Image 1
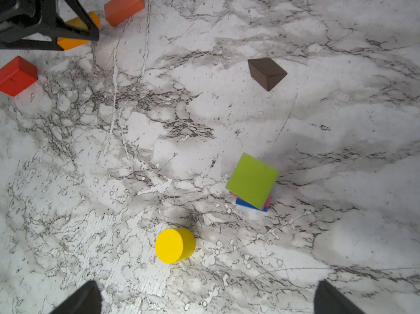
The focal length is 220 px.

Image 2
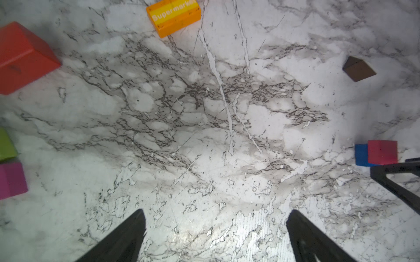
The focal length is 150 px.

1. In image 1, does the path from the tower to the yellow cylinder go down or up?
Down.
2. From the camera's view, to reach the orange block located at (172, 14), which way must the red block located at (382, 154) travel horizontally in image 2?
Left.
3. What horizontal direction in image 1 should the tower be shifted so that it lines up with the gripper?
Left.
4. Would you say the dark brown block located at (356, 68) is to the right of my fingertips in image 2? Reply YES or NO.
YES.
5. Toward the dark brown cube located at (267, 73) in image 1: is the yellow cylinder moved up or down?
Up.
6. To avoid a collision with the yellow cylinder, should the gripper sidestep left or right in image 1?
Right.
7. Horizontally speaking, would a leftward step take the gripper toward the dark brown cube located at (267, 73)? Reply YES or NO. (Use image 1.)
NO.
